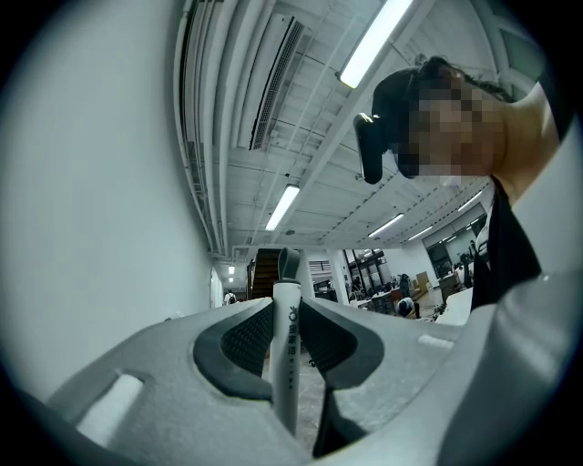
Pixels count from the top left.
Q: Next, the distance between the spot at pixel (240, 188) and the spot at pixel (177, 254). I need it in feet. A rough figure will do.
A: 4
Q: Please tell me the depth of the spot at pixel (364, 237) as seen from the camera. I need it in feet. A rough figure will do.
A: 14
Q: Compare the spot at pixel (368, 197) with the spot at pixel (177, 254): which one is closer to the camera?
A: spot at pixel (177, 254)
